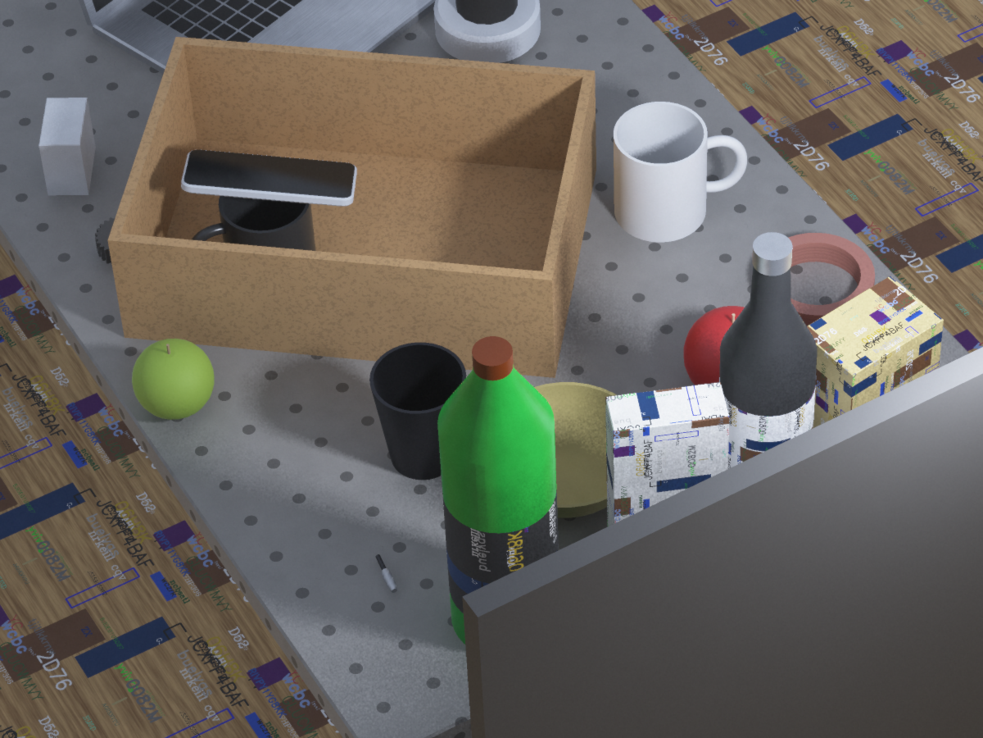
Q: distance camera the phone at [269, 178]
A: around 9.4 ft
Q: How far away from the viewer does the bottle at [496, 475] sit?
A: around 8.0 ft
Q: From where this photo was taken, how far away is the box at [67, 146]?
A: around 9.7 ft
Q: What's the distance from my viewpoint to the point at [851, 201]?
A: around 12.7 ft
Q: Estimate the distance that separates the cup at [414, 403] and the phone at [269, 178].
A: around 0.8 ft
Q: Tell me if the cup at [414, 403] is nearer to the camera than 20 ft. Yes or no?
A: yes
